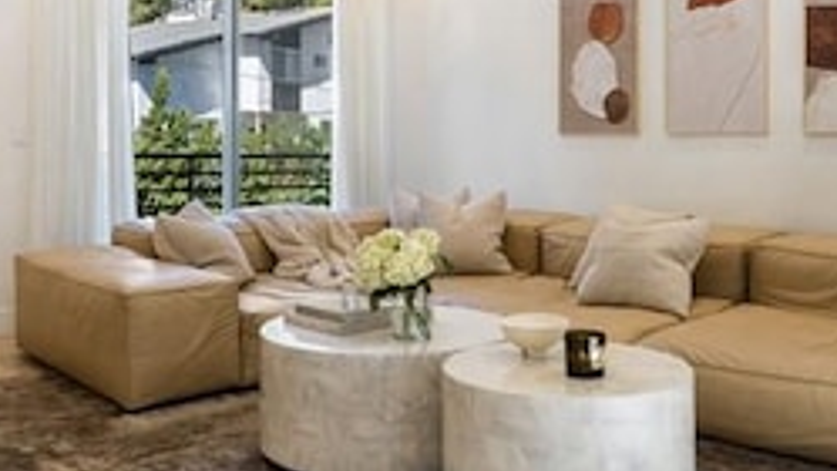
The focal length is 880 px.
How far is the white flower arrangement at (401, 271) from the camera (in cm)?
274.2
